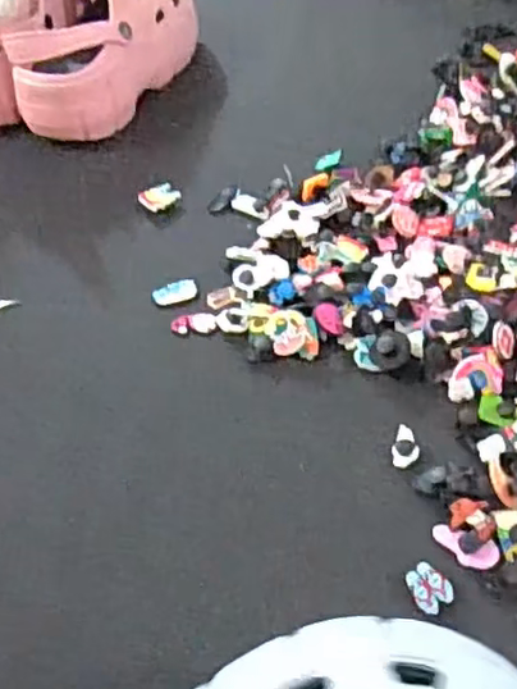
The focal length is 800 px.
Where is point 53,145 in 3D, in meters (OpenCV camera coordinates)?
(-0.186, -0.179, 0.743)

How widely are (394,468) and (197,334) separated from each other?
174mm

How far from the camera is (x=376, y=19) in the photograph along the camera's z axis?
0.89m

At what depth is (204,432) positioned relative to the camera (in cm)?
50.6

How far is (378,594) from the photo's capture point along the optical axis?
410mm

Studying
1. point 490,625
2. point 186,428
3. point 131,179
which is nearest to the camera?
point 490,625

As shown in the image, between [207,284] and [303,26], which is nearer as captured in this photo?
[207,284]

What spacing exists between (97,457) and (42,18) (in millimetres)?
457

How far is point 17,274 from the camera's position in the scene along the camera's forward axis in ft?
2.03

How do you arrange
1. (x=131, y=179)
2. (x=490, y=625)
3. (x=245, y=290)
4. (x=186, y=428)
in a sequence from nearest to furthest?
(x=490, y=625)
(x=186, y=428)
(x=245, y=290)
(x=131, y=179)

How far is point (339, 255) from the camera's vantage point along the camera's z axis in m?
0.60

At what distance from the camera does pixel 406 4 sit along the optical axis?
88.5 centimetres

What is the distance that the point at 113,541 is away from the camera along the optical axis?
45.7 cm

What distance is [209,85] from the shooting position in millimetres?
807

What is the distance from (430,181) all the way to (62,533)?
0.38 metres

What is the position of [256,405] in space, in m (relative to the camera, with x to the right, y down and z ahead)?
(-0.001, 0.039, 0.514)

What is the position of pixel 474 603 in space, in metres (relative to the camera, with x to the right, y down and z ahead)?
(0.109, 0.130, 0.395)

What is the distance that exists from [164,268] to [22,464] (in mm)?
191

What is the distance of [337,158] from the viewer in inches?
26.88

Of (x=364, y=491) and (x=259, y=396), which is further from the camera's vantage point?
(x=259, y=396)

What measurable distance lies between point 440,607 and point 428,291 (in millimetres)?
227

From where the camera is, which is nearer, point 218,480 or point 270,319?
point 218,480

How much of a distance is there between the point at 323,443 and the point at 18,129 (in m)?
0.46
